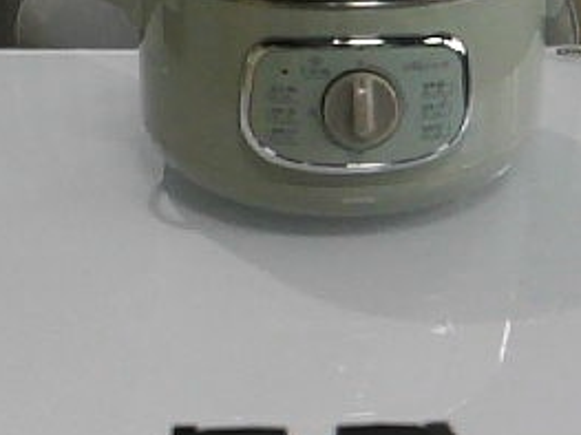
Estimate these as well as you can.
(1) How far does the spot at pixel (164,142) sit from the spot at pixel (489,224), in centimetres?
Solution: 19.6
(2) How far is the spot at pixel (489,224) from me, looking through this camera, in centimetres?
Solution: 63.1
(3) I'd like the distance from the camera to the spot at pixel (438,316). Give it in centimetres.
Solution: 54.7
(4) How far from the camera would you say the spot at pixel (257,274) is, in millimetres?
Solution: 587
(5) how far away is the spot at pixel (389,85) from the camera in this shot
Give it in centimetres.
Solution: 55.7
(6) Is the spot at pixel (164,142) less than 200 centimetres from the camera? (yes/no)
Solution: Yes
